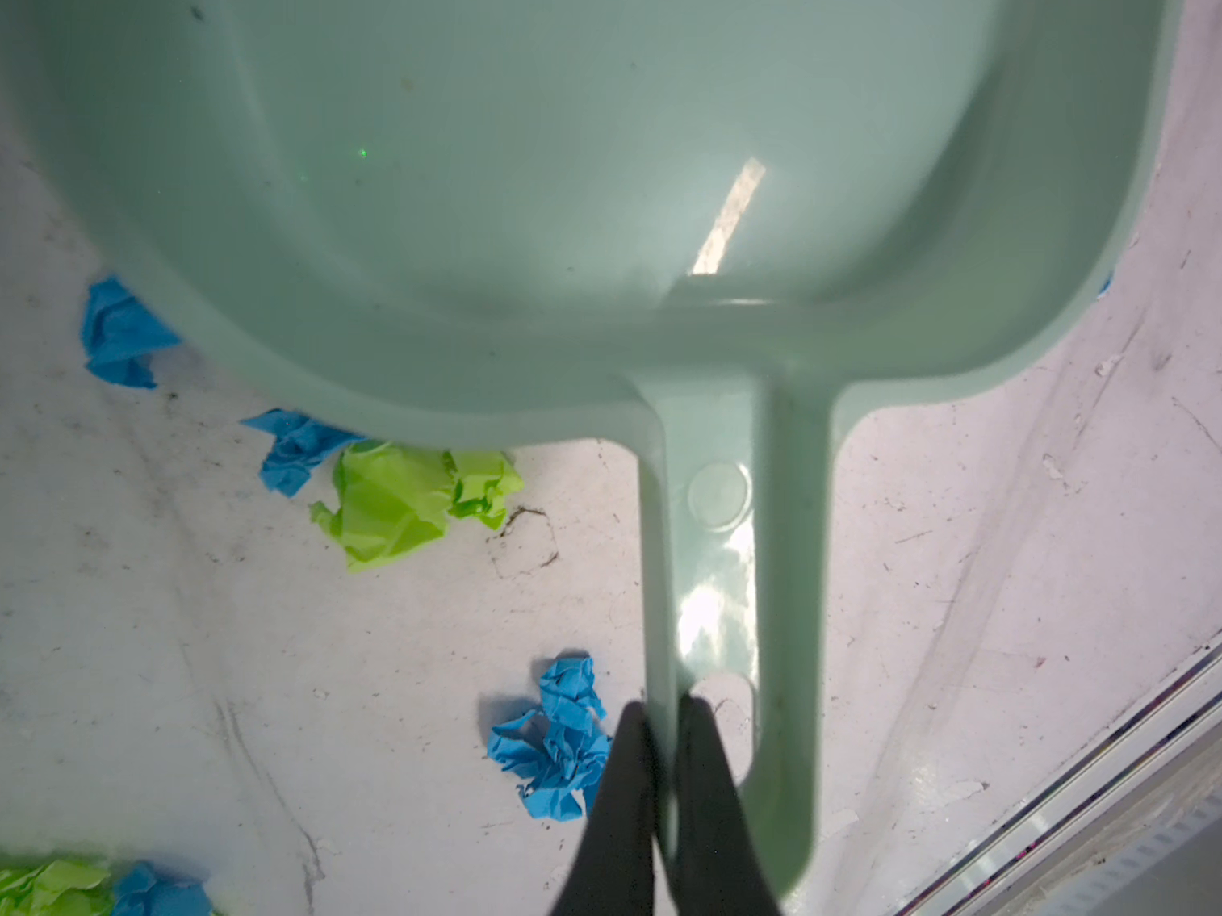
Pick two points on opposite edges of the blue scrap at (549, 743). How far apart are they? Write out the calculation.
Actual span: about 3.8 cm
Opposite edges: (494, 759), (601, 730)
Span in the image = sqrt((601 - 494)^2 + (759 - 730)^2) = 111 px
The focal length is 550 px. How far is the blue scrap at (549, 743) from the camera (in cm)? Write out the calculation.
Distance from the camera = focal length * actual span / span in the image = 550 * 3.8 / 111 = 18.8 cm
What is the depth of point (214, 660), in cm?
16.2
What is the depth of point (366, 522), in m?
0.127
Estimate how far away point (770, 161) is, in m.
0.101
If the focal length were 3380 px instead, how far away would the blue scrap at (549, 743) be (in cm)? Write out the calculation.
Distance from the camera = focal length * actual span / span in the image = 3380 * 3.8 / 111 = 115.7 cm
